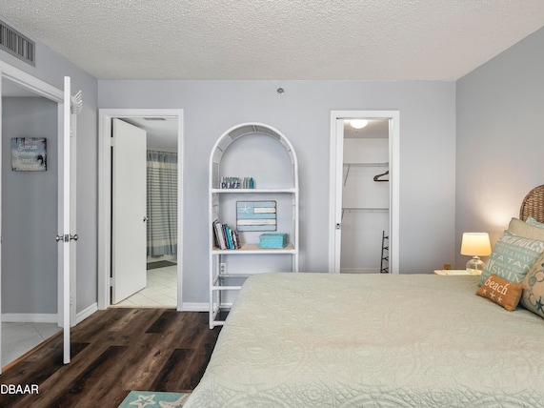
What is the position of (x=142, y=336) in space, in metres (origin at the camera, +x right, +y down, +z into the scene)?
(-1.14, 1.17, 3.19)

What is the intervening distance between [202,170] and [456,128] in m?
2.77

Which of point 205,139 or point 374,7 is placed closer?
point 374,7

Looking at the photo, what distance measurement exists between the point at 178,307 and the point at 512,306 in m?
3.11

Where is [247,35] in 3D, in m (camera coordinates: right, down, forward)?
(-0.19, -1.30, 2.83)

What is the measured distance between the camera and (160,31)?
2.77 m

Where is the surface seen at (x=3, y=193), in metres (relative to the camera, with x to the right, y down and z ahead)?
(-2.68, -0.10, 3.60)

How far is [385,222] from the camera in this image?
5961mm

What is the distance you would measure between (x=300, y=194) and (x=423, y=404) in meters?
2.85

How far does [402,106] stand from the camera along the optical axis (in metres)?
3.97

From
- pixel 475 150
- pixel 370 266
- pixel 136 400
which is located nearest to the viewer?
pixel 136 400

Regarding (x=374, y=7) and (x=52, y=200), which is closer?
(x=374, y=7)

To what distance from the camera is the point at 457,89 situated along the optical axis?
392 centimetres

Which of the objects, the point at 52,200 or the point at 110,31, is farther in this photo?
the point at 52,200

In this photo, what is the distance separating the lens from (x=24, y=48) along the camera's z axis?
2.77 meters

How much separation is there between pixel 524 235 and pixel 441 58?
1817 mm

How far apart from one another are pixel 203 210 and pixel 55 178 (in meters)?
1.48

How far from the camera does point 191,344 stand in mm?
3037

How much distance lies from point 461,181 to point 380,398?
10.5ft

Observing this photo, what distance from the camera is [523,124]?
9.44 ft

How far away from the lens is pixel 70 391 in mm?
2273

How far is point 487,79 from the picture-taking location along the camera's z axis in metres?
3.37

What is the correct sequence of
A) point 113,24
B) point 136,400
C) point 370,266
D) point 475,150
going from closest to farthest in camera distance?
point 136,400 → point 113,24 → point 475,150 → point 370,266
